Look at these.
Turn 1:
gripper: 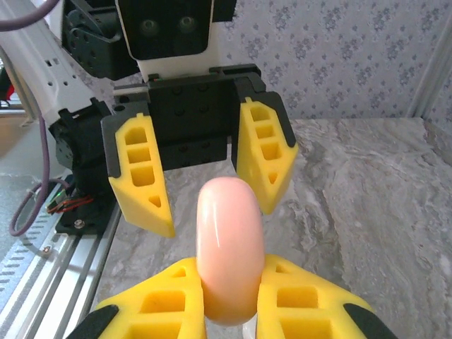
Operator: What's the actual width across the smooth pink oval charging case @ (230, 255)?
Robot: 20 mm
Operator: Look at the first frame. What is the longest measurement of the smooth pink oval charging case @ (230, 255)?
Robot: 43 mm
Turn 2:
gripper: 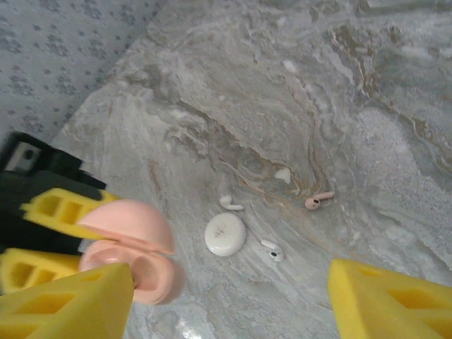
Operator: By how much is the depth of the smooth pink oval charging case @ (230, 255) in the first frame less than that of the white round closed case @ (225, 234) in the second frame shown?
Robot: 236 mm
